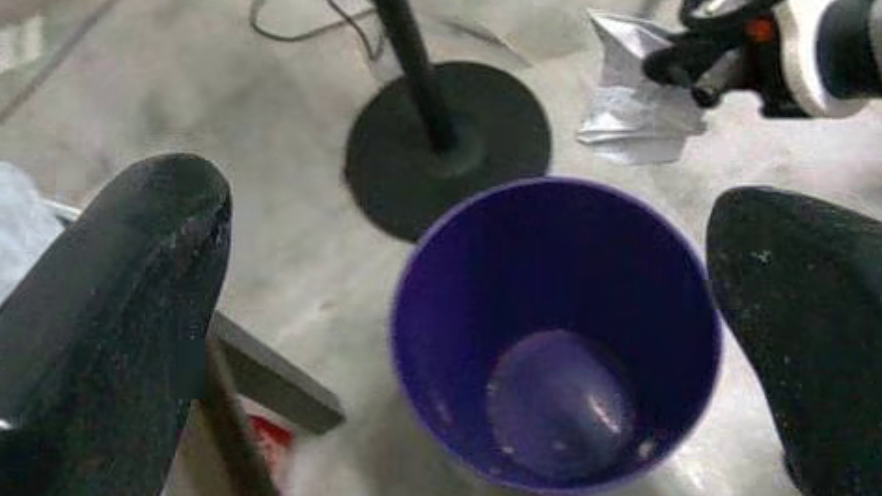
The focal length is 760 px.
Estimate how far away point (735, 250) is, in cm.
9.8
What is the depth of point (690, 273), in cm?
65.7
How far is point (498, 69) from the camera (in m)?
1.103
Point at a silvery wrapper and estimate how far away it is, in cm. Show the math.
Location: (640, 122)
Edges: (637, 162), (651, 25)
Size in the image = sqrt((651 - 637)^2 + (162 - 25)^2) = 138 px
Physical size: about 8.2 cm
Depth = focal length * physical size / size in the image = 760 * 8.2 / 138 = 45.2 cm
